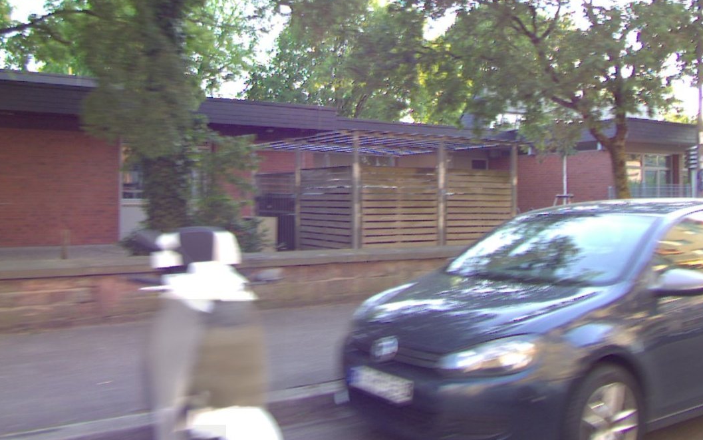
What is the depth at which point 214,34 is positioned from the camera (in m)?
12.6

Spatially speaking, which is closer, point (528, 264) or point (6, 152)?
point (528, 264)

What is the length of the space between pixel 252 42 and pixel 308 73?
28962 millimetres

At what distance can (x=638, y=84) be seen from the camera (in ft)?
37.2

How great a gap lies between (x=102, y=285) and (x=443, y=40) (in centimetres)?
1070

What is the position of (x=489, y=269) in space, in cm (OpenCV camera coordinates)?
(91, 32, 458)

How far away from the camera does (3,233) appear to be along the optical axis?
15254 millimetres

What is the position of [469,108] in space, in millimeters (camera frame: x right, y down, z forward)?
(2000, -1864, 11560)

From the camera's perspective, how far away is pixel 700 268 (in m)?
3.97

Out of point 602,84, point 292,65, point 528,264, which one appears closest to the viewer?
point 528,264

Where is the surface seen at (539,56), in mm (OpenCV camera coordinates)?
(3053, -2597, 11049)

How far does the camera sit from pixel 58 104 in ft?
49.6

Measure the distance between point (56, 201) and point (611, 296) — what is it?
1508 cm

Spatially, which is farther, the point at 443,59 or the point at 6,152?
the point at 6,152

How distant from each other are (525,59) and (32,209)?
12.0m

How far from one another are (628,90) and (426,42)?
491 centimetres

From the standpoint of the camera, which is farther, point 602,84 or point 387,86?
point 387,86

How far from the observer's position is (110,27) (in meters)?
8.04

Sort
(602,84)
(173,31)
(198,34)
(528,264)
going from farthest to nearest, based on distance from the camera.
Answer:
(198,34) > (602,84) > (173,31) > (528,264)

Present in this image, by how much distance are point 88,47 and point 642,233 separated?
6.08 meters

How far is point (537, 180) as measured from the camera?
87.2ft

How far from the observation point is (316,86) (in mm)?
41426

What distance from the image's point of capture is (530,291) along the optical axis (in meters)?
3.91
